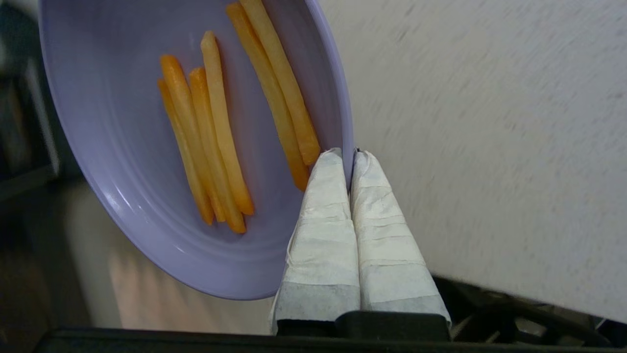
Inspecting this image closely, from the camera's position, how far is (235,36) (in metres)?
0.170

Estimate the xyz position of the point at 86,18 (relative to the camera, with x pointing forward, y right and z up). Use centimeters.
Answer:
(18.8, -13.7, 9.5)

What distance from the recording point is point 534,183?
0.826 ft

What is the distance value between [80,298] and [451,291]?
0.453 metres

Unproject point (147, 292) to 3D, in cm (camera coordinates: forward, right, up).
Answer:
(42.0, -22.4, -15.4)

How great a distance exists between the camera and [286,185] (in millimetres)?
180

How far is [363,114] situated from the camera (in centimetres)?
26.5

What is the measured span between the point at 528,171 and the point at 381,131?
4.73 inches

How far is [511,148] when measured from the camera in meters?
0.246

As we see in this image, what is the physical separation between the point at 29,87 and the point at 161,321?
0.326 metres

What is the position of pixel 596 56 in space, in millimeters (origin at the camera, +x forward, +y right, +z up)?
(211, 190, 82)

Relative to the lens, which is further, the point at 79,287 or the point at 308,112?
the point at 79,287

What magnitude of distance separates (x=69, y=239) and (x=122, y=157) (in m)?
0.259

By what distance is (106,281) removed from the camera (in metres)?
0.422

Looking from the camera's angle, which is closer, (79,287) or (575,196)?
(575,196)

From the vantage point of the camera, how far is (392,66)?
0.246 meters

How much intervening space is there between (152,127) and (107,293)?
0.339 m

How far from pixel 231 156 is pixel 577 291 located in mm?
320

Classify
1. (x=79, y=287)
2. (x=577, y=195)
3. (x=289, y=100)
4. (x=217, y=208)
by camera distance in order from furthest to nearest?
(x=79, y=287) → (x=577, y=195) → (x=217, y=208) → (x=289, y=100)

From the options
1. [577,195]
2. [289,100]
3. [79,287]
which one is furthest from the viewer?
[79,287]

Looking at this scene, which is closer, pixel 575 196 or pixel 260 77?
pixel 260 77

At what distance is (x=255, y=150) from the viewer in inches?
7.35

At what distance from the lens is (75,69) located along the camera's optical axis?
0.199 m
